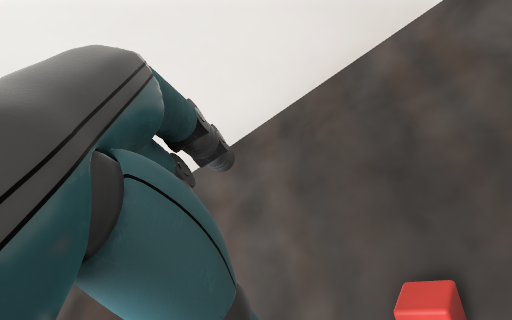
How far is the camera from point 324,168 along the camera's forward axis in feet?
0.95

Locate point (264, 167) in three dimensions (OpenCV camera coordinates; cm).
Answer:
(0.6, 0.5, 32.2)

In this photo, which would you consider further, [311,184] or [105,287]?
[311,184]

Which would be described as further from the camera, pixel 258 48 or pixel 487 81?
pixel 258 48

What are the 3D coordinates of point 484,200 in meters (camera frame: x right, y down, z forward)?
(0.109, 0.019, 0.222)

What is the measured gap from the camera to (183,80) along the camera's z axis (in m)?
0.48

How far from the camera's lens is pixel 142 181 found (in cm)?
9.0

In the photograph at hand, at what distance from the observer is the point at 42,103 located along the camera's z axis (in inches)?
3.23

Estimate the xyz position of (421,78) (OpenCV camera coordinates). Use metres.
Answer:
(0.101, -0.050, 0.284)

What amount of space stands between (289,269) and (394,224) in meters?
0.06

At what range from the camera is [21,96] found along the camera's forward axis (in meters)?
0.08

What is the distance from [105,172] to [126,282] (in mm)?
22

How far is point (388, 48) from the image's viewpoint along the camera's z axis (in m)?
0.31

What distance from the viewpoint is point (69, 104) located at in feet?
0.29

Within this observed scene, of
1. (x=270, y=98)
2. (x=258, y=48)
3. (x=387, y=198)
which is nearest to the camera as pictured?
(x=387, y=198)

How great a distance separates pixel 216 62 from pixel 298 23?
0.09 metres

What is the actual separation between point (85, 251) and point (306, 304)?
184 millimetres

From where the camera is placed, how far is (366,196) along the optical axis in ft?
0.86

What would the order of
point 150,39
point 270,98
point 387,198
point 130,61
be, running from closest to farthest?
point 130,61 < point 387,198 < point 150,39 < point 270,98

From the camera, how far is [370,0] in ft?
1.53

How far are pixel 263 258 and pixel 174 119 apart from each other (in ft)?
0.47

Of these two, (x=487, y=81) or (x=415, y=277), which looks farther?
(x=487, y=81)

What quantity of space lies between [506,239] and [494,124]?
0.06 meters
